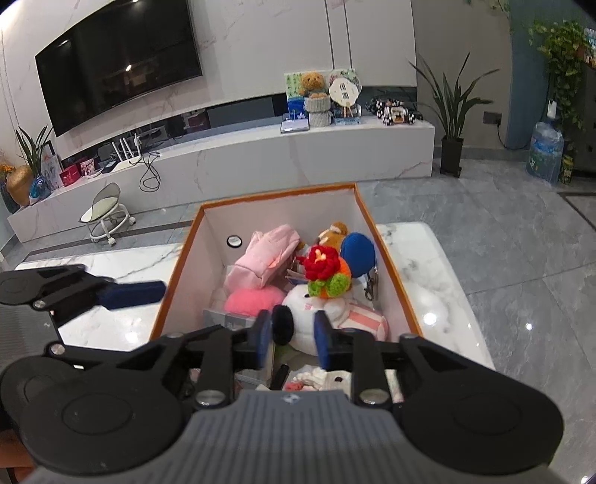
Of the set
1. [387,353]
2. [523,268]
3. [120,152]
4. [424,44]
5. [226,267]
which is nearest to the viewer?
[387,353]

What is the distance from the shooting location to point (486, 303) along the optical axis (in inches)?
29.77

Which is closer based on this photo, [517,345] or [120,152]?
[517,345]

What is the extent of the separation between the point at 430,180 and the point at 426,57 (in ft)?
2.509

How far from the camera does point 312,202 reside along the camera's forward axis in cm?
37.0

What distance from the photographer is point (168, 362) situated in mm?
70

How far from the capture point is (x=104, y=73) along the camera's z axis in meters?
1.126

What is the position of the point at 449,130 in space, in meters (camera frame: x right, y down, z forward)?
(0.894, -0.693, 1.320)

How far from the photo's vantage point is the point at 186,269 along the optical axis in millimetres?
290

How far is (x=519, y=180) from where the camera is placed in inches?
52.26

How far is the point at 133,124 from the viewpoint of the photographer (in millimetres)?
1462

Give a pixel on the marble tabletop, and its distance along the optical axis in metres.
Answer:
(440,297), 0.333 metres

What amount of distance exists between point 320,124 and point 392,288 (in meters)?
1.320

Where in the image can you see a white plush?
(308, 309)

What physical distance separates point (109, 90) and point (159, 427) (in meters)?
1.877

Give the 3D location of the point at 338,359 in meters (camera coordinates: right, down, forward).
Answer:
(0.015, 0.037, 0.089)

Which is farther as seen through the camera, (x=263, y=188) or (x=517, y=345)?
(x=263, y=188)

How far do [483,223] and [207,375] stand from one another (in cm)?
134.1

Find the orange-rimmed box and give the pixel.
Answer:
[387, 256]

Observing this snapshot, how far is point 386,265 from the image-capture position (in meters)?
0.254
